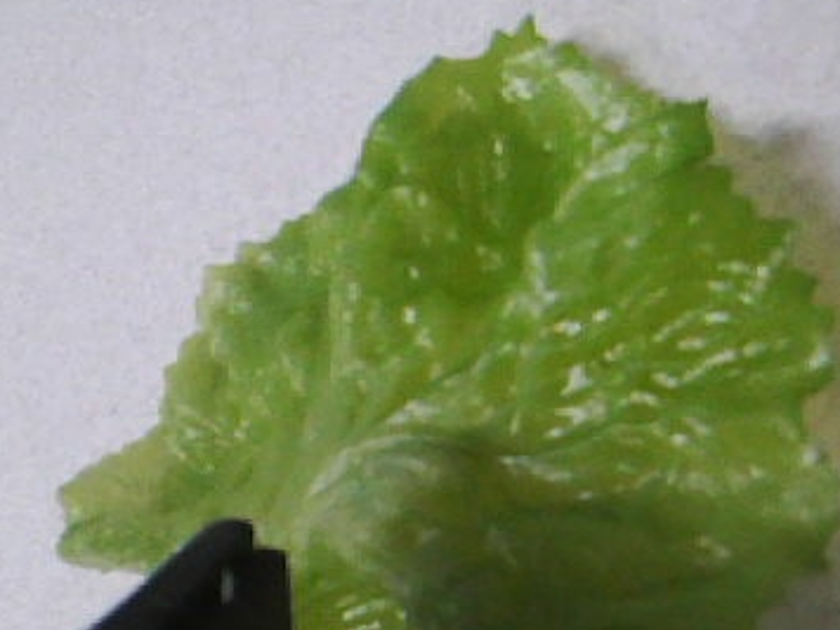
- How far apart are the fingertips and the lettuce at [508, 423]? (Unit: mm)
- 31 millimetres
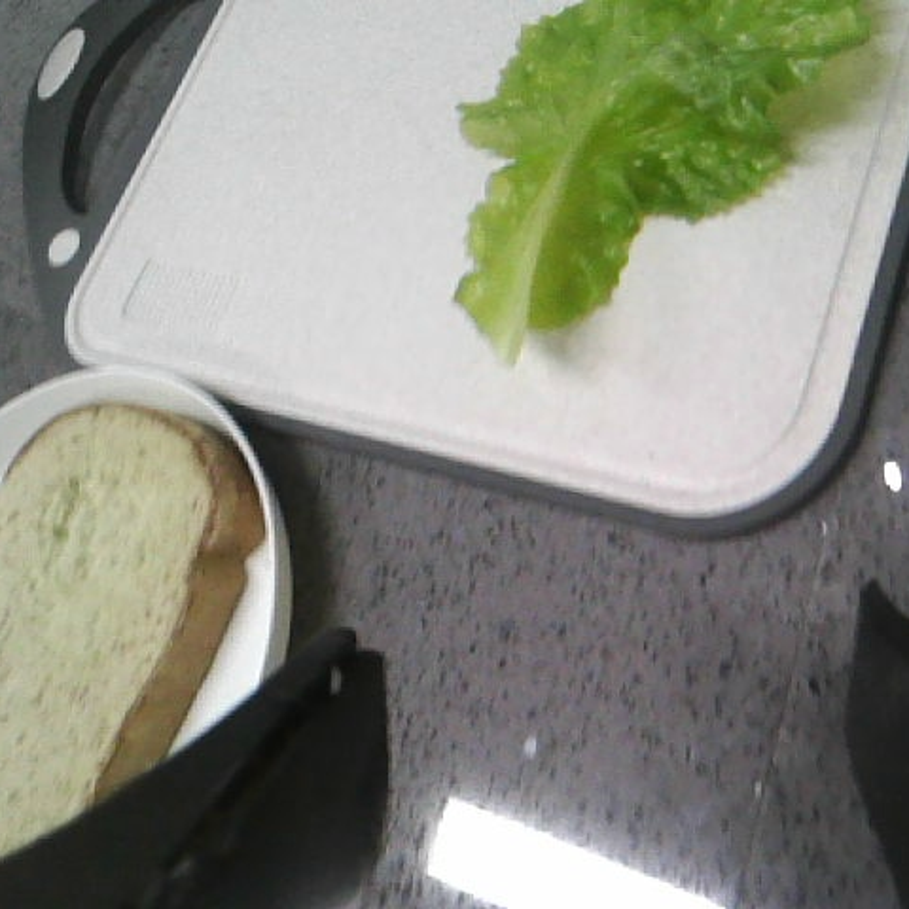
- How far apart are the fingertips and the lettuce at [637, 131]? (Unit: mm)
- 211 millimetres
